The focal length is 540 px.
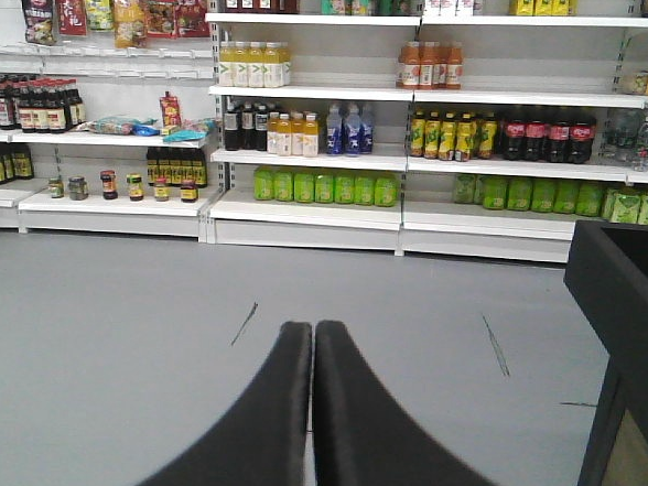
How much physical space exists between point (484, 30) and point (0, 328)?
224.7 centimetres

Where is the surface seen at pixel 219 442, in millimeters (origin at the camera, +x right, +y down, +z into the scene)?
(-14, 26, 73)

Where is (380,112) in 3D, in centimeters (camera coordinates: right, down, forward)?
(27.1, -62.8, 262.0)

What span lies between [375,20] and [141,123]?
46.44 inches

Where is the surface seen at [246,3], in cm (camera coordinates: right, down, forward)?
(-32.0, -98.3, 221.5)

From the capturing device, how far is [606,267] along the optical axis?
694 mm

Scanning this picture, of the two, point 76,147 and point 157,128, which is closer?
point 157,128

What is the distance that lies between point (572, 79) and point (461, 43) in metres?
0.524

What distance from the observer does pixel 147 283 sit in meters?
2.165

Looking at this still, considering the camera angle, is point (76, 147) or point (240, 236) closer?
point (240, 236)

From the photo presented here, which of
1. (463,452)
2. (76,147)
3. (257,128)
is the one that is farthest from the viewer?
(76,147)

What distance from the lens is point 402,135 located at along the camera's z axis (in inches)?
104.45

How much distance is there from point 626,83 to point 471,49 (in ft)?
2.178

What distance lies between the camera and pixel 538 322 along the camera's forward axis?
197.2cm

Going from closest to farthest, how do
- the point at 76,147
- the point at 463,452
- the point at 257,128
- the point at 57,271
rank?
the point at 463,452 < the point at 57,271 < the point at 257,128 < the point at 76,147

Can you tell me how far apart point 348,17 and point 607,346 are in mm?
1818

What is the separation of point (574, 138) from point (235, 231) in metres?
1.530

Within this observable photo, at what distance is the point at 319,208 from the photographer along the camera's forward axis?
256.1cm

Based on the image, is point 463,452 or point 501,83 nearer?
point 463,452

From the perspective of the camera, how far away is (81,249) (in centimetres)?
245.0

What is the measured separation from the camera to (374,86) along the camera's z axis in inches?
100.54

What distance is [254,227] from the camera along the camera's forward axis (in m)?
2.487

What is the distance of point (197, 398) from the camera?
1.544m
